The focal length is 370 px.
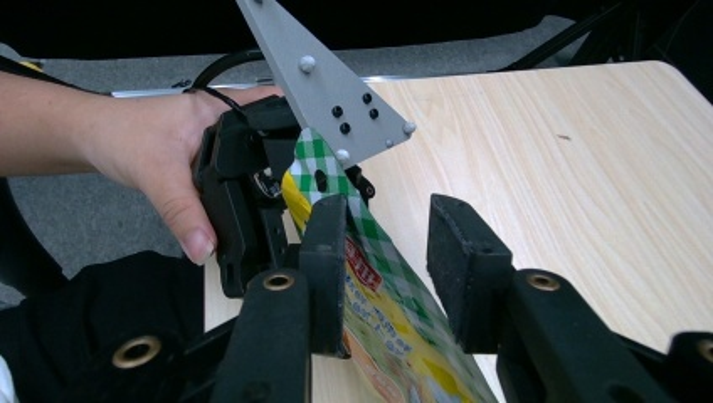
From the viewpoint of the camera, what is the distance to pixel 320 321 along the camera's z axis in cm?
7.7

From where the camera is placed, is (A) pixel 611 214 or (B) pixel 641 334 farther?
(A) pixel 611 214

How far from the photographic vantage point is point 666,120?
42.7 centimetres

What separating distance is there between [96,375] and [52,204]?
1237 millimetres

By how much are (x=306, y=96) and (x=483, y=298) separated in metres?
0.095

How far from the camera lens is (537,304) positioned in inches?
2.50

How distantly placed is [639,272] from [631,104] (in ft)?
0.745

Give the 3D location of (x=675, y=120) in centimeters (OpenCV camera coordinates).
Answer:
(37.7, -9.6, 42.8)

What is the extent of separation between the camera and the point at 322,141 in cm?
13.6

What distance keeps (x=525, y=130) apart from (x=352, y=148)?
1.045 ft

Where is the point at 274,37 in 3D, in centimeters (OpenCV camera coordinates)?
(-2.8, -5.7, 12.8)

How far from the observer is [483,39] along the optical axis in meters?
1.480

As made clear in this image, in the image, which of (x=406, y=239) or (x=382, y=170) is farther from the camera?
(x=382, y=170)

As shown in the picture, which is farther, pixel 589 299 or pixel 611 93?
pixel 611 93

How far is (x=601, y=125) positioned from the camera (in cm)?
41.5

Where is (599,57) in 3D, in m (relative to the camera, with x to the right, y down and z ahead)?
(0.856, -0.505, 1.274)

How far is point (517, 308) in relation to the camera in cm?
6.8

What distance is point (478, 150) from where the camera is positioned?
382 millimetres

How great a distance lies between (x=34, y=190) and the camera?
1016 millimetres

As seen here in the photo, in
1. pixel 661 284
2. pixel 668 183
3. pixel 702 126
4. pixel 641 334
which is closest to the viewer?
pixel 641 334

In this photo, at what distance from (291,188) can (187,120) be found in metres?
0.097

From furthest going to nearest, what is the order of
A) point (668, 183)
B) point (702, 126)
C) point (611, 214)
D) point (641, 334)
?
1. point (702, 126)
2. point (668, 183)
3. point (611, 214)
4. point (641, 334)

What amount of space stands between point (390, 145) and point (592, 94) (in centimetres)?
39.8
